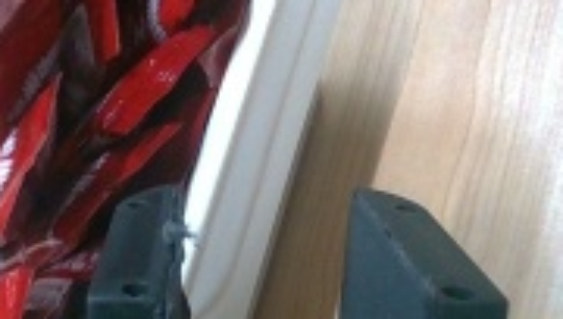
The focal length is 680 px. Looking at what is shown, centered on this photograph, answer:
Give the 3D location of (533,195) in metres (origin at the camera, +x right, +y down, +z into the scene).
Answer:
(0.049, 0.008, 0.141)

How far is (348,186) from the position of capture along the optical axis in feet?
0.581

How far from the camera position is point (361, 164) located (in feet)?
0.579

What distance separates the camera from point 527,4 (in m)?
0.162

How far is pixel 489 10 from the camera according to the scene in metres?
0.169

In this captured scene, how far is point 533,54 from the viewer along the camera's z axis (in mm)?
155

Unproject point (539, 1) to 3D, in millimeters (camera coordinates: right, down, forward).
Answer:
(56, -34, 161)

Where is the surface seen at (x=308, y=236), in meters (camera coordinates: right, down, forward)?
(0.006, 0.020, 0.179)

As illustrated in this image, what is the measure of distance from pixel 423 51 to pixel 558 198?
0.056 m

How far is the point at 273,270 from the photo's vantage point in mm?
182

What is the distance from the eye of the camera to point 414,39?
18.2 centimetres

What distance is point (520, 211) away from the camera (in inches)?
5.58

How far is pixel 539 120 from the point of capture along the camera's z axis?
0.485ft
